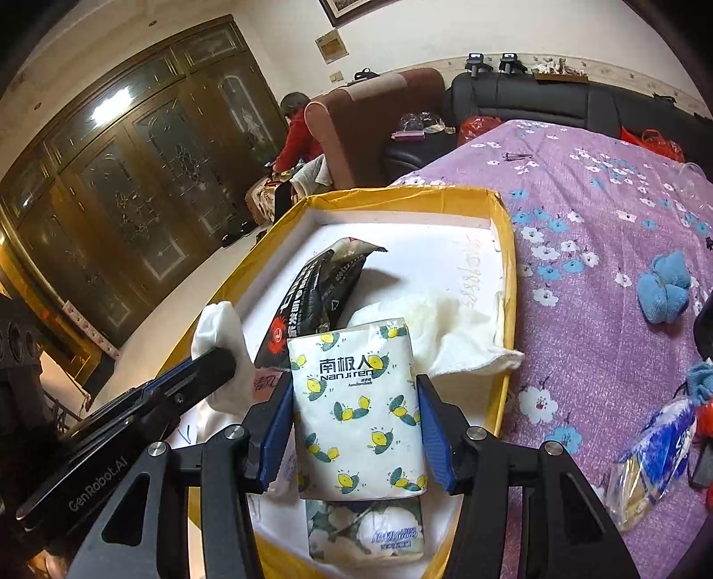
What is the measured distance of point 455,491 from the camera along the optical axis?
0.201ft

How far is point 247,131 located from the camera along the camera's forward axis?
8.026 feet

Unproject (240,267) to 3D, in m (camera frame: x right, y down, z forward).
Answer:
(-0.108, -0.039, 0.250)

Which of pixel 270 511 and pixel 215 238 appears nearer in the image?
pixel 270 511

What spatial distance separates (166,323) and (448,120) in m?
2.722

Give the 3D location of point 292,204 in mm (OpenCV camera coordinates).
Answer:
(-422, -742, 1841)

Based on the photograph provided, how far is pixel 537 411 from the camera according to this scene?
0.125m

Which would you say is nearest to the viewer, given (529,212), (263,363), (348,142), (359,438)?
(359,438)

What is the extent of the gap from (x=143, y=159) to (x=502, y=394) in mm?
3127

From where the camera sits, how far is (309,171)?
4.223ft

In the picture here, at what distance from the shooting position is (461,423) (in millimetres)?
82

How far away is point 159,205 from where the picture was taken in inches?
84.50

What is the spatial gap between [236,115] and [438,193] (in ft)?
10.365

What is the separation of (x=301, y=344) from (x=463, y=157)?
0.421 meters

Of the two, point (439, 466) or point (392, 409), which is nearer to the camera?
point (439, 466)

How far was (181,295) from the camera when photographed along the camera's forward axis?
233.4 cm

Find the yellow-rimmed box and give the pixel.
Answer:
[505,249]

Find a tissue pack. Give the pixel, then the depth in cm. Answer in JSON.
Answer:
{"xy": [356, 409], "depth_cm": 10.2}

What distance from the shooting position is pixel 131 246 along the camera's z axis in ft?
6.818
